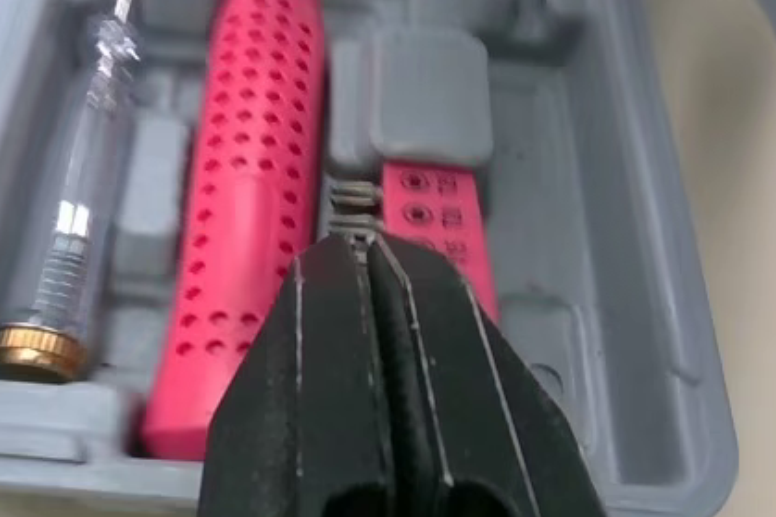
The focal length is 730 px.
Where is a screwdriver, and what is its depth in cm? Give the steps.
Location: (252, 189)
Edges: (197, 137), (315, 159)
Apparent span = √((315 − 197)² + (159 − 137)²) = 120 px
Actual span ≈ 2.1 cm
Depth = focal length × actual span / apparent span = 730 × 2.1 / 120 = 12.8 cm
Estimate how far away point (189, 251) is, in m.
0.116
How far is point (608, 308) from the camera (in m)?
0.126
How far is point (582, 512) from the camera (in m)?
0.057
